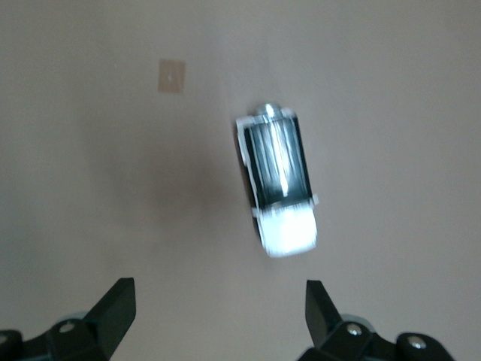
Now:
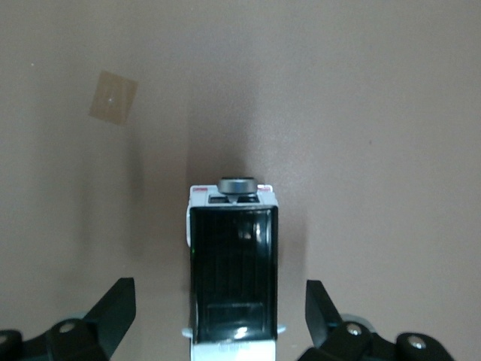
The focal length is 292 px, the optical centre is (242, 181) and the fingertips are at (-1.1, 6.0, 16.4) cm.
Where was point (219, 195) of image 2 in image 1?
[258, 117]
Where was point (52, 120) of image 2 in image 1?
[134, 100]
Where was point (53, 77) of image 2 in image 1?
[129, 70]
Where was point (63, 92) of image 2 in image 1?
[137, 78]
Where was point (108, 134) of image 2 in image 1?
[172, 101]
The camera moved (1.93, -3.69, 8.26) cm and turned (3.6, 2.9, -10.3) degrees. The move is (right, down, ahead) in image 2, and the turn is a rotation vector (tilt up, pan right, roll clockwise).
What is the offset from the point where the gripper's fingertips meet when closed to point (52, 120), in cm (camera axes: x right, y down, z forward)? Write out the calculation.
In image 1: (134, 100)
Lens distortion: small
Corrected for the turn = (134, 100) rotated by (-3.6, -2.9, 10.3) degrees = (134, 99)
Parallax in x = 134 − 52 = 82 px
Pixels from centre = 134 − 242 = -108 px
Depth = (focal length × move right − pixels from centre × move ahead) ÷ parallax = (292 × 1.93 − (-108) × 8.26) ÷ 82 = (563.56 − (-892.08)) ÷ 82 = 1455.64 ÷ 82 = 17.8 cm
Right of the camera = (x − centre x) × depth ÷ focal length = (52 − 242) × 17.8 ÷ 292 = -11.6 cm
Down from the camera = (y − centre y) × depth ÷ focal length = (120 − 181) × 17.8 ÷ 292 = -3.7 cm
From the fingertips = (right, down, depth) − fingertips = (-11.6, -3.7, 17.8) − (-1.1, 6.0, 16.4) = (-10.5, -9.7, 1.4) cm
Is that point where the fingertips would close? no
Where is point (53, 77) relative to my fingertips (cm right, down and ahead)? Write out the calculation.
In image 1: (129, 70)
Lens distortion: small
Corrected for the turn = (129, 70) rotated by (-3.6, -2.9, 10.3) degrees = (135, 69)
Parallax in x = 135 − 53 = 82 px
Pixels from centre = 135 − 242 = -107 px
Depth = (focal length × move right − pixels from centre × move ahead) ÷ parallax = (292 × 1.93 − (-107) × 8.26) ÷ 82 = (563.56 − (-883.82)) ÷ 82 = 1447.38 ÷ 82 = 17.7 cm
Right of the camera ≈ -11.6 cm
Down from the camera ≈ -6.4 cm
From the fingertips = (right, down, depth) − fingertips = (-11.6, -6.4, 17.7) − (-1.1, 6.0, 16.4) = (-10.5, -12.4, 1.3) cm
Is that point where the fingertips would close? no
